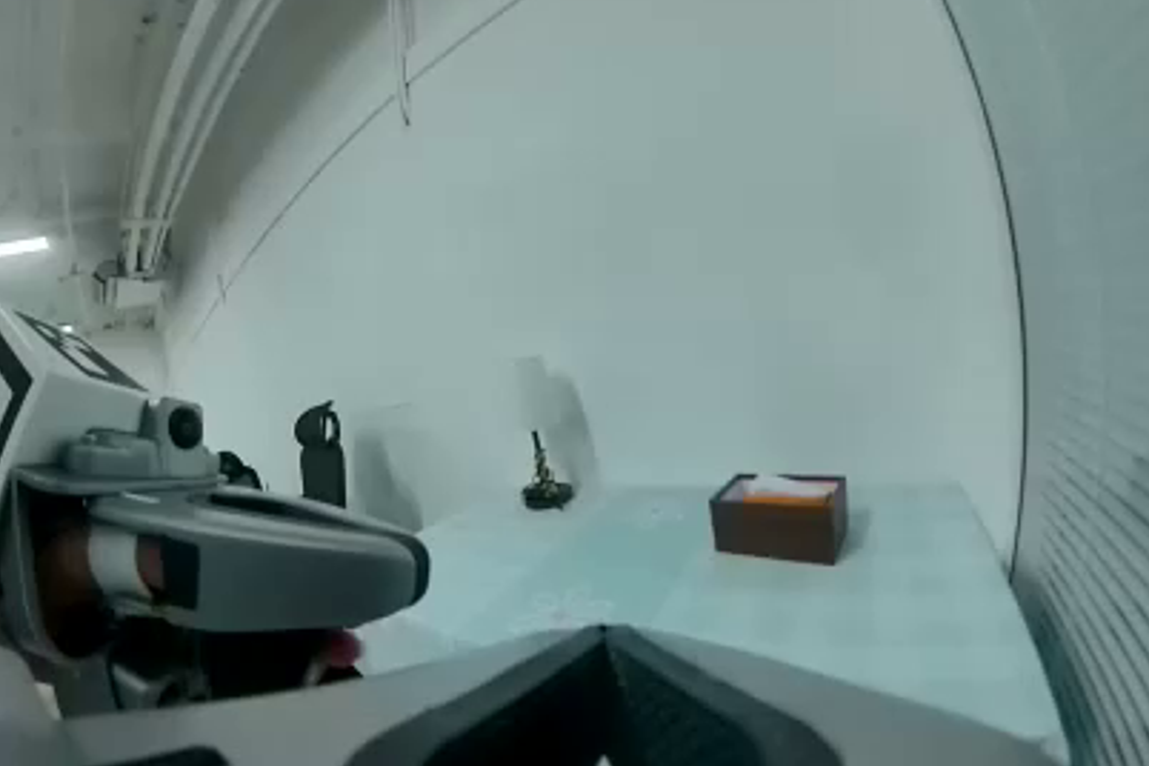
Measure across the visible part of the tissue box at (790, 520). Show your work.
Physical size ≈ 20.9 cm
Endpoints: (713, 520), (847, 520)
Apparent size = 847 − 713 = 134 px
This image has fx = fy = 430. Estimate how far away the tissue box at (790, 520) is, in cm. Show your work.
Depth = focal length × physical size ÷ apparent size = 430 × 20.9 ÷ 134 = 67.1 cm
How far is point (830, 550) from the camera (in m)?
0.59
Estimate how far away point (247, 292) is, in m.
2.02
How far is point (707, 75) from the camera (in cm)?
79.2
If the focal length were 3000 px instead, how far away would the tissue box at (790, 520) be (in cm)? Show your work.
Depth = focal length × physical size ÷ apparent size = 3000 × 20.9 ÷ 134 = 467.9 cm
